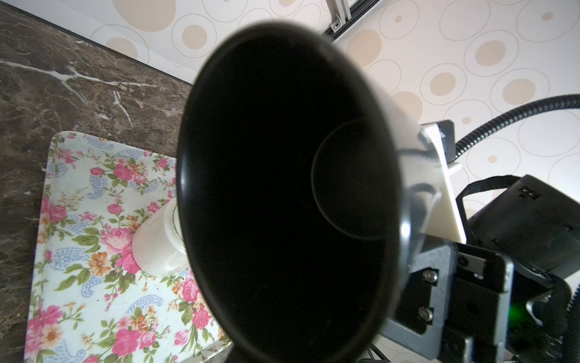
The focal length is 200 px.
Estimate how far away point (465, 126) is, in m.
0.543
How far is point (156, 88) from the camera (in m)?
0.435
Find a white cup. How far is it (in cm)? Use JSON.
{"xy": [160, 253], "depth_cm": 24.1}
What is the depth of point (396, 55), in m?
0.605
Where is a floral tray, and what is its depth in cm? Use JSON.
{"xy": [107, 314], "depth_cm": 21.8}
